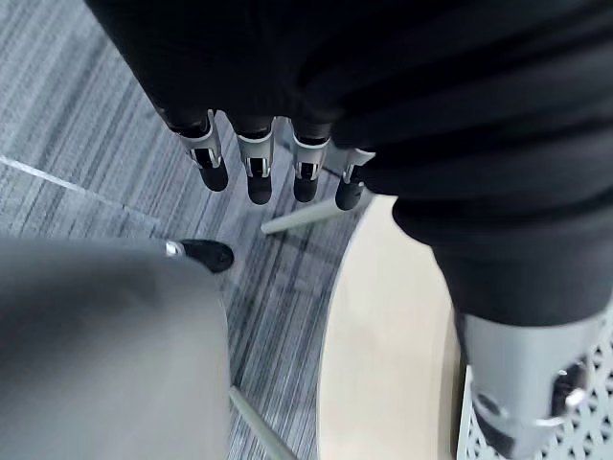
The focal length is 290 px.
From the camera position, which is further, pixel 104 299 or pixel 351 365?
pixel 351 365

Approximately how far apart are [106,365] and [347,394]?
175 mm

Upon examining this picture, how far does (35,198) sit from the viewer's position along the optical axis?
0.488m

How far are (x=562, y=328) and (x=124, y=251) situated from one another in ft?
0.579

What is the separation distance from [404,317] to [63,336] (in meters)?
0.231

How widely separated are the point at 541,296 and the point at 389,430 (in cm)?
22.5

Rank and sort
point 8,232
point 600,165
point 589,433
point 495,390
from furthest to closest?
point 8,232
point 589,433
point 495,390
point 600,165

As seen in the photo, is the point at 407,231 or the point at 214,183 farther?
the point at 214,183

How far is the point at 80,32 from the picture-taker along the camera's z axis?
0.529 meters

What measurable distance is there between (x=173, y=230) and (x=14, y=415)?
0.489 m

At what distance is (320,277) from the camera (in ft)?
2.313

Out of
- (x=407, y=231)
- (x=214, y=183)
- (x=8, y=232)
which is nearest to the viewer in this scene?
(x=407, y=231)

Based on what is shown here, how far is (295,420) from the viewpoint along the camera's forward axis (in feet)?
2.134

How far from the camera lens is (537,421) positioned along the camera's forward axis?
0.325ft

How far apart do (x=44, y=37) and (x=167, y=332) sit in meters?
0.690

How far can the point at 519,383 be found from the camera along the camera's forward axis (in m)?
0.092

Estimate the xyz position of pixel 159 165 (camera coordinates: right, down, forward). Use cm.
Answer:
(-30.3, -14.7, 56.9)

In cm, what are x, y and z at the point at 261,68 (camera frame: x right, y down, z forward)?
(-1.2, -3.8, 6.4)

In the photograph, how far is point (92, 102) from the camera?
0.530 meters

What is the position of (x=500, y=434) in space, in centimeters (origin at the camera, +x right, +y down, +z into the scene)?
(7.2, 7.4, 11.0)

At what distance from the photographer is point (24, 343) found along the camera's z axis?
3.61 inches

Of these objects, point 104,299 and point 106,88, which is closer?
point 104,299

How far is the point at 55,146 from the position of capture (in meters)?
0.504
